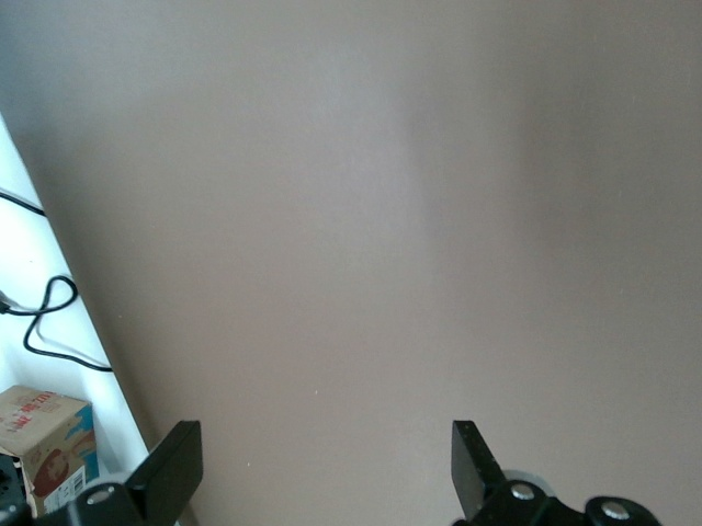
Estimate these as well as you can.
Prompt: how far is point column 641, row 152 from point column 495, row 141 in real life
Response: 5.2 inches.

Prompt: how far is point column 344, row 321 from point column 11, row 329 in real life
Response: 18.6 inches.

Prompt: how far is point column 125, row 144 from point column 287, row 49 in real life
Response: 8.5 inches.

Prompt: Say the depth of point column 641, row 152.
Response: 15.4 inches.

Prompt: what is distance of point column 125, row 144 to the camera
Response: 18.8 inches.

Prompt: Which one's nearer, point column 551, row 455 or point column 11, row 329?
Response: Point column 551, row 455.

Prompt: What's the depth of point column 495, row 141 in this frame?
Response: 16.1 inches.

